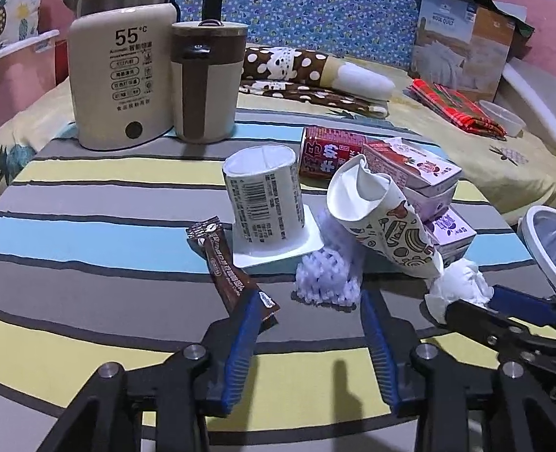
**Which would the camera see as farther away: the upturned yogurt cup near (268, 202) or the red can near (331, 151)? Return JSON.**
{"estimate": "red can"}

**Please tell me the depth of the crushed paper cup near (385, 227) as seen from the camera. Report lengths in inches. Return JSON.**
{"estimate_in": 6.5}

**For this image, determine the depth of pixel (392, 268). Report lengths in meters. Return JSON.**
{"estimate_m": 0.215}

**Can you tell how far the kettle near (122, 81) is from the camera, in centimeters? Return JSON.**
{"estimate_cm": 26.0}

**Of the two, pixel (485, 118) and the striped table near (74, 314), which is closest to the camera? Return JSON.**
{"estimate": "striped table near (74, 314)"}

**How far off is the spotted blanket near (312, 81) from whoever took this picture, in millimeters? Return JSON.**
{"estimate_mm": 695}

